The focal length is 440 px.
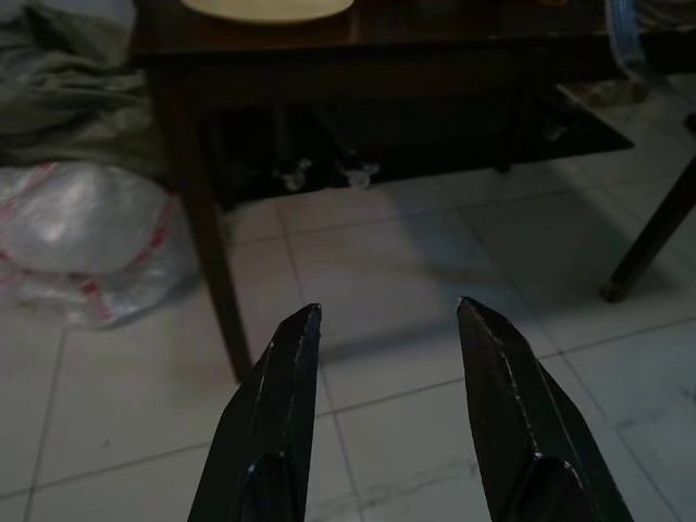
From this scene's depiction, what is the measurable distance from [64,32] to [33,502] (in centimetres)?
103.5

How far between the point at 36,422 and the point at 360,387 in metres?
0.633

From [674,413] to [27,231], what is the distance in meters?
1.374

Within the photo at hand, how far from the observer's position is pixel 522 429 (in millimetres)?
74

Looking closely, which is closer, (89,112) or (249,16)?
(249,16)

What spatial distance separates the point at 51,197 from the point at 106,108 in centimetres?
24.4

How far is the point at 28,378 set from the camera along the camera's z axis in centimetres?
91.0

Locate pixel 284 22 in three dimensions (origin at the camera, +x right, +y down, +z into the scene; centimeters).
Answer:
(-7.5, -25.6, 48.0)

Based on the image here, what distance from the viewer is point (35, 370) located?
921 mm

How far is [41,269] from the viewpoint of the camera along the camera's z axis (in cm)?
89.9

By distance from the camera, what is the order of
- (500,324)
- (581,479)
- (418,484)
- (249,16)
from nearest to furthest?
(581,479)
(500,324)
(249,16)
(418,484)

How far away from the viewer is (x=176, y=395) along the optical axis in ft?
2.960

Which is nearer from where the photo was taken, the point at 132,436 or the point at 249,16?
the point at 249,16

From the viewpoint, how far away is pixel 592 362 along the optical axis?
3.368 ft

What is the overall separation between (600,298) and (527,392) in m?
1.253

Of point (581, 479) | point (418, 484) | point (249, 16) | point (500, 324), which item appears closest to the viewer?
point (581, 479)

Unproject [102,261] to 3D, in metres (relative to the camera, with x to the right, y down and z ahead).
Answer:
(-0.519, 0.005, 0.920)

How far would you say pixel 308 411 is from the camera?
0.289 feet

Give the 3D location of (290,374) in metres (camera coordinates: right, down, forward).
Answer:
(-0.011, 0.021, 0.081)

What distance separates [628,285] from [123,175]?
4.093ft

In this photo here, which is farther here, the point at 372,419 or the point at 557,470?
the point at 372,419

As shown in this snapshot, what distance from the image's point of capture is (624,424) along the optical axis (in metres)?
0.924

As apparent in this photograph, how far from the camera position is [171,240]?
1.036m
